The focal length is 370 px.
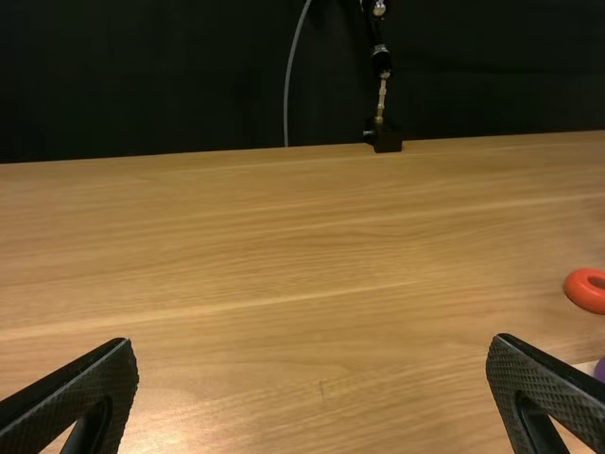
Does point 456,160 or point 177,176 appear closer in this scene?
point 177,176

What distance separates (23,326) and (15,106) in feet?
1.476

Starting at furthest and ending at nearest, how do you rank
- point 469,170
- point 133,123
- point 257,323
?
point 133,123 > point 469,170 > point 257,323

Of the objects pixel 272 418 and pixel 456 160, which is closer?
pixel 272 418

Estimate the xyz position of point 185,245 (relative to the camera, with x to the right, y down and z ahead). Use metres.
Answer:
(-0.122, 0.021, 0.375)

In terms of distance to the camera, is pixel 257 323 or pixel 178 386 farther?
pixel 257 323

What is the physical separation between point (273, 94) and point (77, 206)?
0.363m

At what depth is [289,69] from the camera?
61.9 cm

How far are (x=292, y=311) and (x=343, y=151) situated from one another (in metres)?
0.358

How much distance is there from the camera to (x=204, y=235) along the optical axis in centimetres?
39.1

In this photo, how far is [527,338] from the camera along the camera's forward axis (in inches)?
11.19

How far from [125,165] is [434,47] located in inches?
22.42

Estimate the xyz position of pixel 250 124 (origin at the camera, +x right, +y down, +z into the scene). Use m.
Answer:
(-0.099, -0.180, 0.660)

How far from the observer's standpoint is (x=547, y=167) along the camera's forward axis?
0.566 metres

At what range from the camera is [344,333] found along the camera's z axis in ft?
0.934

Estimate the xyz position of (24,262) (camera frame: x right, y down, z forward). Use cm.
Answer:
(-26.6, 3.5, 34.6)

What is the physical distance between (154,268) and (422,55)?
600 mm

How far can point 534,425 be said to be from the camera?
66mm

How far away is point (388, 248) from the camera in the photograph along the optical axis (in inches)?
14.94

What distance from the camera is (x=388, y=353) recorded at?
0.270 metres

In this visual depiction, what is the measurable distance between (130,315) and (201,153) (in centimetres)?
33.7

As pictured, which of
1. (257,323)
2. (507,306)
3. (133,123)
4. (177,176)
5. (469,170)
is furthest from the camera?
(133,123)

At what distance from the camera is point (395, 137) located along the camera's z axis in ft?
1.942
